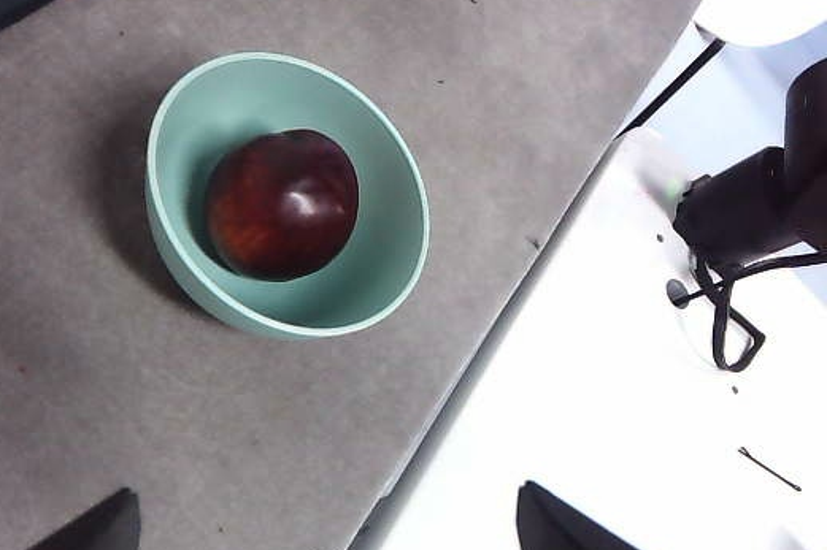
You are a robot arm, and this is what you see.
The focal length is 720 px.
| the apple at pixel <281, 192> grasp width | 6.1 cm |
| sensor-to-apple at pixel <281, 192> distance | 27.5 cm |
